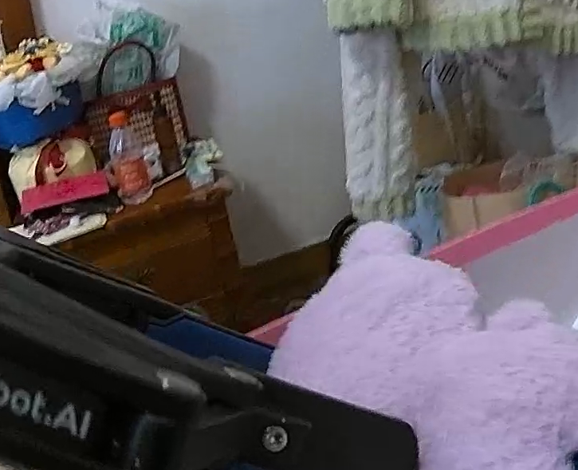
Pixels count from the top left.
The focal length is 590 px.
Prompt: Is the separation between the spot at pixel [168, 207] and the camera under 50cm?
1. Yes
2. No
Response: 2

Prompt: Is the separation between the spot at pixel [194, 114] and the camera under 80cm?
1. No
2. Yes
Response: 1

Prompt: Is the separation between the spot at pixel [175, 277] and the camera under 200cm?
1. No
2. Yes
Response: 2

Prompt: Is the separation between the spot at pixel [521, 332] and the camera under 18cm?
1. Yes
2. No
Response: 1

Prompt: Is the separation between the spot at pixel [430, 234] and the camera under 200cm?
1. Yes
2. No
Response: 1

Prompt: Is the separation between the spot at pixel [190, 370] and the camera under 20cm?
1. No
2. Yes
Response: 2

